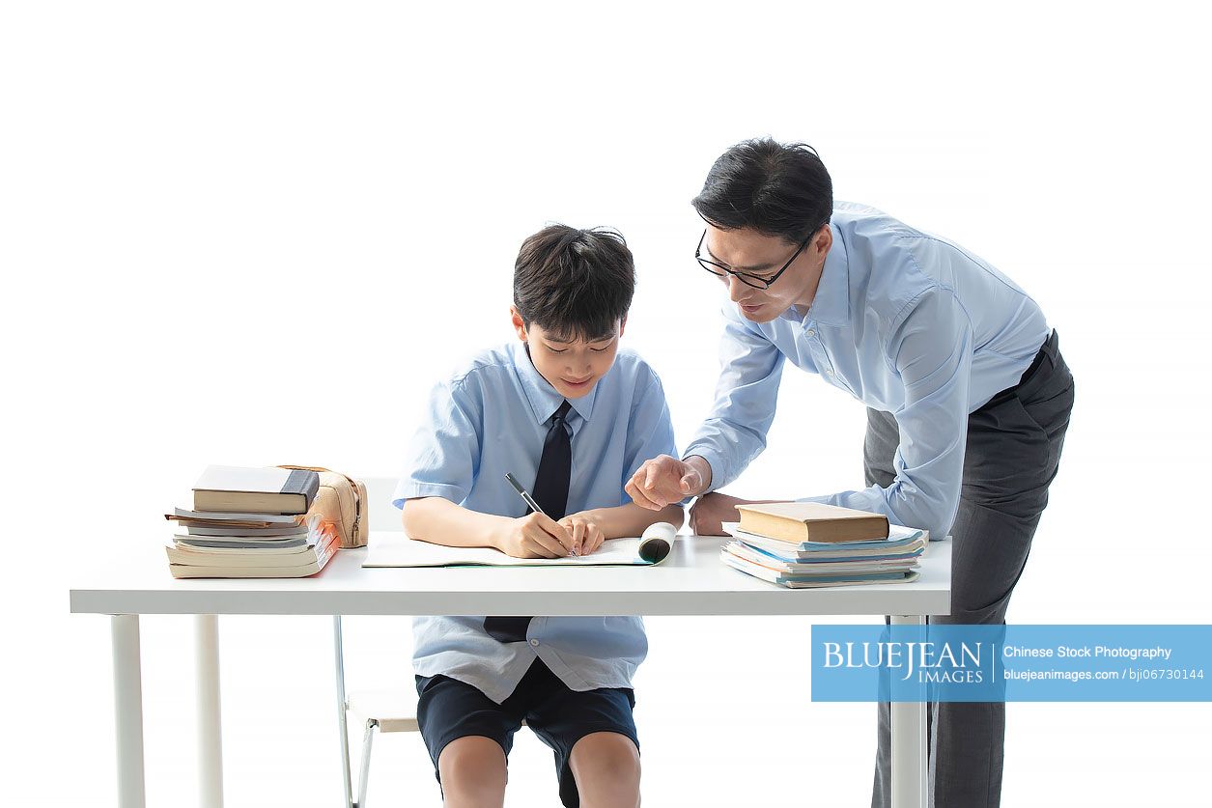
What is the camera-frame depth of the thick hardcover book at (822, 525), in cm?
401.6
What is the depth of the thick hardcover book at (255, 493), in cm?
405.9
